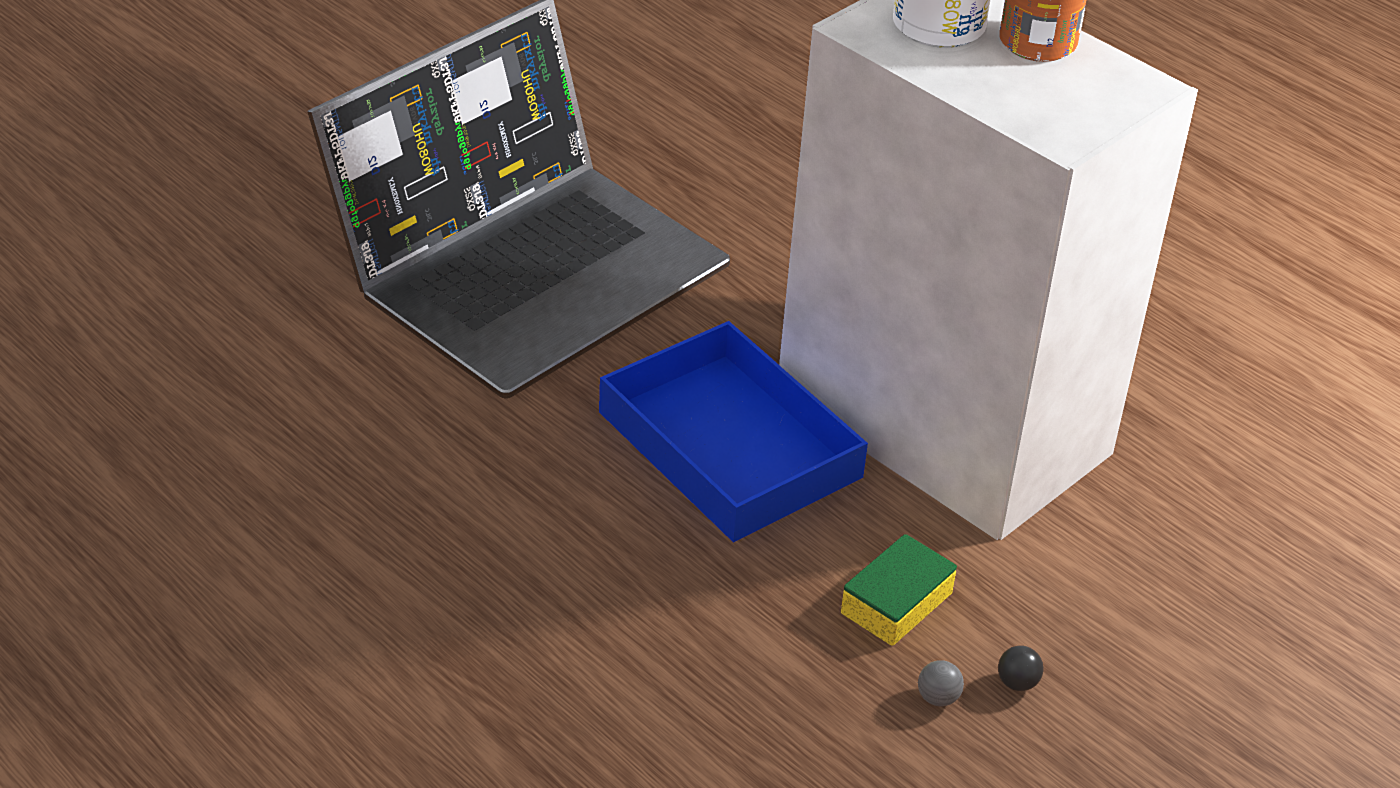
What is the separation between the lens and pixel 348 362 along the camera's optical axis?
2.474 metres

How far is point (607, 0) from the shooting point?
3.051 m

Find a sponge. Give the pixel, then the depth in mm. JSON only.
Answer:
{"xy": [898, 589], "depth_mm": 2207}

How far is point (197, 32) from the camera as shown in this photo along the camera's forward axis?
294.1cm

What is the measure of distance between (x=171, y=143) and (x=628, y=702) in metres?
1.029

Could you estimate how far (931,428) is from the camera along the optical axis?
2314 millimetres

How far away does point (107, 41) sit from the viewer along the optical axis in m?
2.915

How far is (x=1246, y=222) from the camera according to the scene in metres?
2.751

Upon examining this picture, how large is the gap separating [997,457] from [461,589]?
1.777 feet

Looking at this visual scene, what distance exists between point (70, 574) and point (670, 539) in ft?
1.921

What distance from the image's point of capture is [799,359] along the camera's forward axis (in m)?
2.417

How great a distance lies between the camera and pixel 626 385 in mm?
2431

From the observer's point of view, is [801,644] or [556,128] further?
[556,128]

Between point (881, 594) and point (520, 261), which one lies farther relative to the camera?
point (520, 261)

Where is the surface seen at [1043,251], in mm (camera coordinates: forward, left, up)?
(2085, -312, 130)

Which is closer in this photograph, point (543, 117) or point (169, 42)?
point (543, 117)

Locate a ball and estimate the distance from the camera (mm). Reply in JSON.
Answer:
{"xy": [940, 683], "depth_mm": 2122}

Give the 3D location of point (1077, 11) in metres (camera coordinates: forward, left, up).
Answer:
(2.116, -0.348, 0.353)

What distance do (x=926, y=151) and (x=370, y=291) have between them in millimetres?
718
